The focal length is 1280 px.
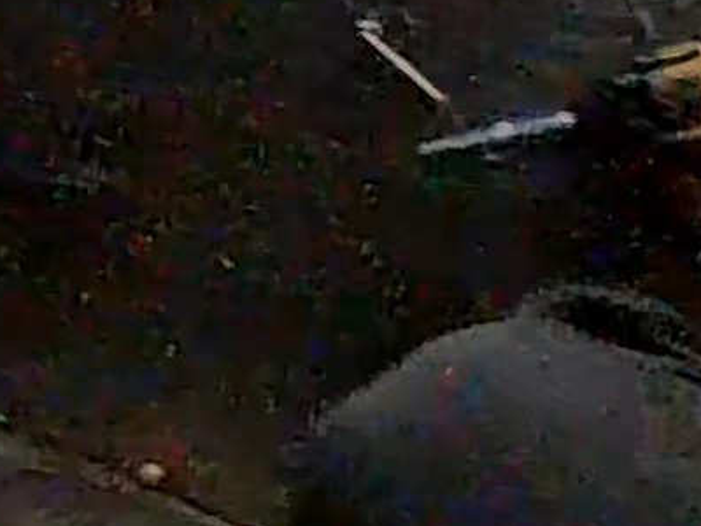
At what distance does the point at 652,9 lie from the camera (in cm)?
62.0

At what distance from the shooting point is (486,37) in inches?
25.07

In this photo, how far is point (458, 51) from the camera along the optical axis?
0.638 meters

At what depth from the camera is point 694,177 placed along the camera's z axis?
1.916 ft

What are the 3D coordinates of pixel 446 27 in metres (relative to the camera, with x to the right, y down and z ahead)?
(0.048, -0.120, 0.641)

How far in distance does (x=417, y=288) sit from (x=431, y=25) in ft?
0.442

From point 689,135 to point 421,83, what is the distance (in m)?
0.137

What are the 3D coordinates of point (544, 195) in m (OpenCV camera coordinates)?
(0.094, -0.033, 0.611)

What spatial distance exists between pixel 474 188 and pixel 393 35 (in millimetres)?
90

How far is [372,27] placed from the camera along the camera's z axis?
2.112 ft

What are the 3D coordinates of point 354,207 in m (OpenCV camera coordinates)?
(0.002, -0.027, 0.629)

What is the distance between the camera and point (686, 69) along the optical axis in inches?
23.31

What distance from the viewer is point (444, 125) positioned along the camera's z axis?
631 mm

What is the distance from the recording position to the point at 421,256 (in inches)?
24.40

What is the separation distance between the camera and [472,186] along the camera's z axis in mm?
622
